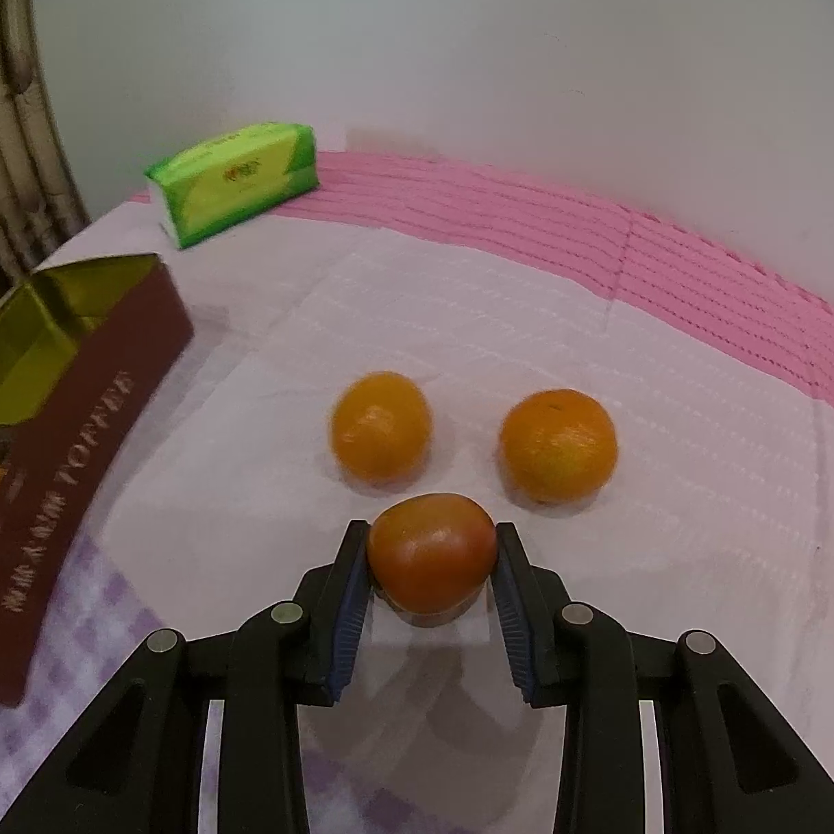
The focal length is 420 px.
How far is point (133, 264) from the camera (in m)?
0.18
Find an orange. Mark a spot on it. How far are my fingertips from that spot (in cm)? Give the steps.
Where the fingertips would meet: pixel (433, 541), depth ≈ 12.9 cm
Orange: pixel (558, 443), depth ≈ 12.6 cm
Ahead = object depth − fingertip depth = 12.6 − 12.9 = -0.3 cm
Right of the fingertips ≈ 3.8 cm
Down from the fingertips ≈ -3.1 cm
Distance = √(ahead² + right² + down²) = √((-0.3)² + 3.8² + (-3.1)²) = 4.9 cm
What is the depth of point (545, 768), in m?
0.09
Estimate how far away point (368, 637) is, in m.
0.12
